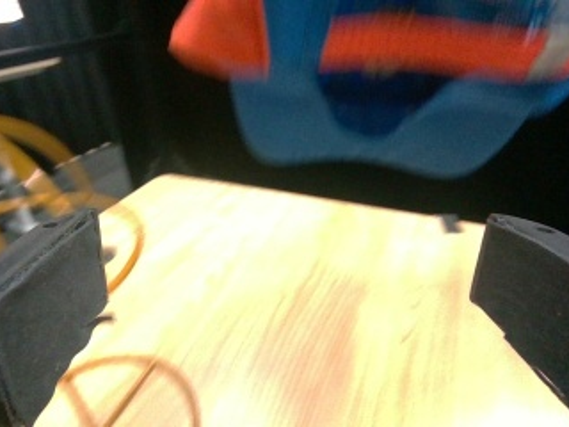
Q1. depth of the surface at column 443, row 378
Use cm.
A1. That's 33.7 cm.

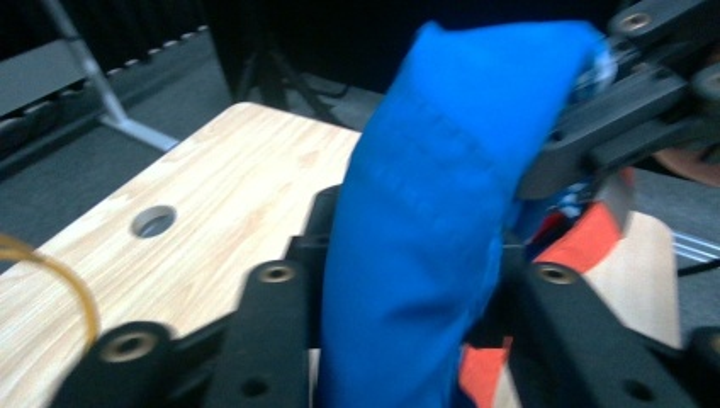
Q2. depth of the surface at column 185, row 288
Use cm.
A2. That's 36.0 cm.

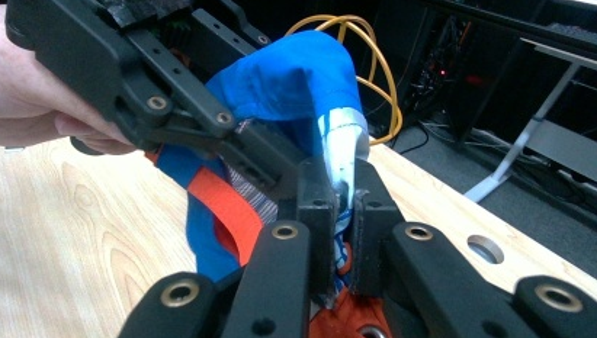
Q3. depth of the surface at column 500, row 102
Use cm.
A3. That's 162.1 cm.

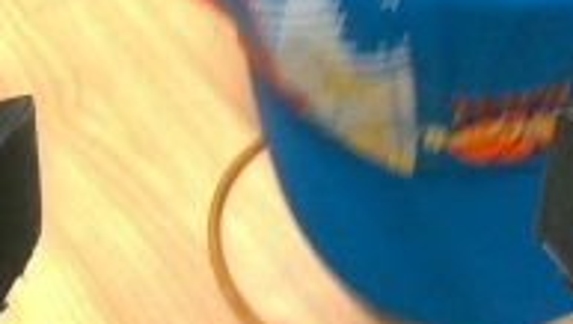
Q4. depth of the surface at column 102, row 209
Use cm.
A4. That's 32.0 cm.

